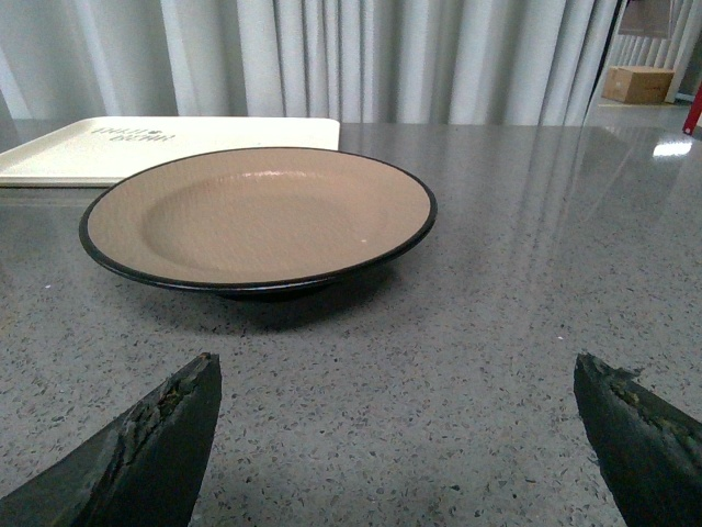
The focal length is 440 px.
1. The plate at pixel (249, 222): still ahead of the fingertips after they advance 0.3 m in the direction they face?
No
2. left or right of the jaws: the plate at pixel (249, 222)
Left
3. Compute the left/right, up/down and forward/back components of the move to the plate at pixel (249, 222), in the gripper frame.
Left by 0.085 m / down by 0.064 m / forward by 0.224 m
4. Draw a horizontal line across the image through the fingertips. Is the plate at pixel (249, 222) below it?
No
